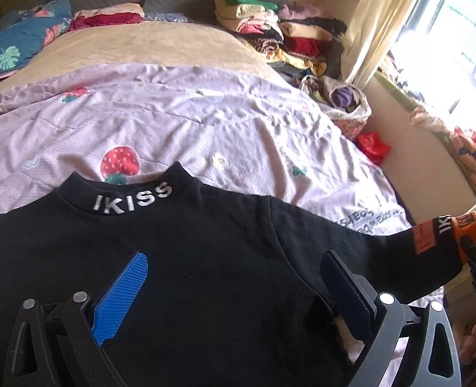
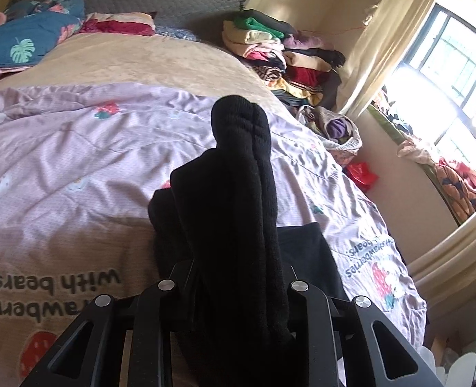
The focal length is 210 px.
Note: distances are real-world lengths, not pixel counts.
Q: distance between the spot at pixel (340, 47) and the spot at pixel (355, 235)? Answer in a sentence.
The distance from the spot at pixel (340, 47) to the spot at pixel (355, 235) is 77.1 in.

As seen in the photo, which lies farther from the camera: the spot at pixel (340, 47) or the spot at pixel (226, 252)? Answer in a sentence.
In terms of distance to the camera, between the spot at pixel (340, 47) and the spot at pixel (226, 252) the larger belongs to the spot at pixel (340, 47).

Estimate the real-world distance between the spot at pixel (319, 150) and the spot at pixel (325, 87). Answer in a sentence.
Between the spot at pixel (319, 150) and the spot at pixel (325, 87), the distance is 51.2 in.

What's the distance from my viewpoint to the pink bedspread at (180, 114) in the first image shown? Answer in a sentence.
From the lens, the pink bedspread at (180, 114) in the first image shown is about 14.1 in away.

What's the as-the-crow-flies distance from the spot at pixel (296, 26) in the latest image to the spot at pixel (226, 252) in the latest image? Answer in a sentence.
Going straight from the spot at pixel (296, 26) in the latest image to the spot at pixel (226, 252) in the latest image covers 102.9 in.

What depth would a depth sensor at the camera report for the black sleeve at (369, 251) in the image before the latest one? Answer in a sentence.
As far as I can tell, the black sleeve at (369, 251) in the image before the latest one is 11.1 in from the camera.

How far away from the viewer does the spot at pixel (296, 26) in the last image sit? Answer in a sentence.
The estimated depth of the spot at pixel (296, 26) in the last image from the camera is 69.0 in.

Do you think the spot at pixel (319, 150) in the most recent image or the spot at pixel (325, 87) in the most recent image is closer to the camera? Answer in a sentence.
Between the spot at pixel (319, 150) in the most recent image and the spot at pixel (325, 87) in the most recent image, the one more in the foreground is the spot at pixel (319, 150) in the most recent image.

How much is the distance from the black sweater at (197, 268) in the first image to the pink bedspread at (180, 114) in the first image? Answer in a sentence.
Measured point to point, the black sweater at (197, 268) in the first image and the pink bedspread at (180, 114) in the first image are 11.0 in apart.

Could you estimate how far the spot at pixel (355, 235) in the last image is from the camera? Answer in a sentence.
As far as I can tell, the spot at pixel (355, 235) in the last image is 16.3 in from the camera.

